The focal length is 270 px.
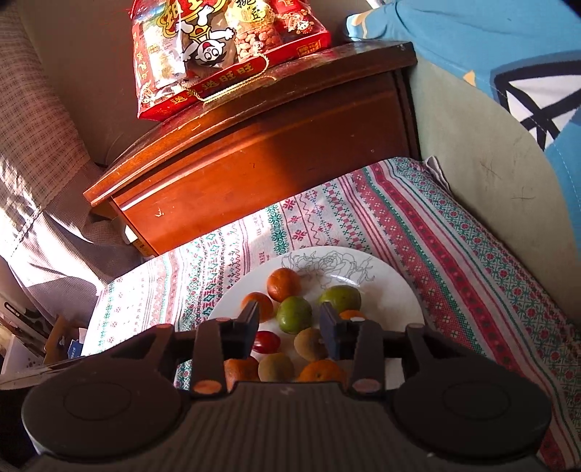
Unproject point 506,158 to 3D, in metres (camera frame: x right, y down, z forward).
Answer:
(0.184, -0.072, 0.163)

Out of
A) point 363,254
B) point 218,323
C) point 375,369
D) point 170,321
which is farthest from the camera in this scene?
point 170,321

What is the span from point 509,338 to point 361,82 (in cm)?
30.4

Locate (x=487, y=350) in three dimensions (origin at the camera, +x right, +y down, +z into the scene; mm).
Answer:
(152, 80, 150)

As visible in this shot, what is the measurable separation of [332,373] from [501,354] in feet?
0.432

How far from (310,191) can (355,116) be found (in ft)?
0.383

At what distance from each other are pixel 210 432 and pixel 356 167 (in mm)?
359

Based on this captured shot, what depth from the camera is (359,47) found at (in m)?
0.284

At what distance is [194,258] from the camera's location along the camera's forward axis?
0.374 metres

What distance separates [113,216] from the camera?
0.542 metres

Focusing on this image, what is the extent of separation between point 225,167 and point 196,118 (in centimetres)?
8.0

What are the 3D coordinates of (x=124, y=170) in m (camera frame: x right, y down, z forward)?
(-0.217, -0.099, 0.305)

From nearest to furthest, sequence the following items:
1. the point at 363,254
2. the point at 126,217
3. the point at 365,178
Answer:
the point at 363,254, the point at 365,178, the point at 126,217

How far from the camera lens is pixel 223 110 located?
274 mm

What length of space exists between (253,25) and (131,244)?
549 millimetres

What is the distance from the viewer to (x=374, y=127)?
314 mm

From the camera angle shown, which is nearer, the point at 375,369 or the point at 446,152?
the point at 375,369

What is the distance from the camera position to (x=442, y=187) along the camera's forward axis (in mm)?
304

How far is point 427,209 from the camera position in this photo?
0.268 meters

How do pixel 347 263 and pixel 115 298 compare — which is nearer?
pixel 347 263

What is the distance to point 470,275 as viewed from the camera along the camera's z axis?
194 millimetres

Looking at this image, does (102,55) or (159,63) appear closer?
(159,63)

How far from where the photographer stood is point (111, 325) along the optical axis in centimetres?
34.9
